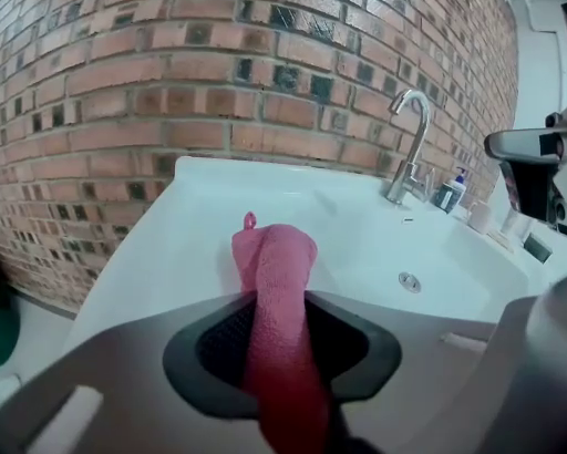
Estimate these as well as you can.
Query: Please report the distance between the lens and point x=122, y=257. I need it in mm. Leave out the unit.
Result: 138
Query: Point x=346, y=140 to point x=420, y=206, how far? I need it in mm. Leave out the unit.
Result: 302
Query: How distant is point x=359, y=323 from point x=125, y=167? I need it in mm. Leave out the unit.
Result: 439
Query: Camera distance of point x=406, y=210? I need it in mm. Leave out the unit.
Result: 380
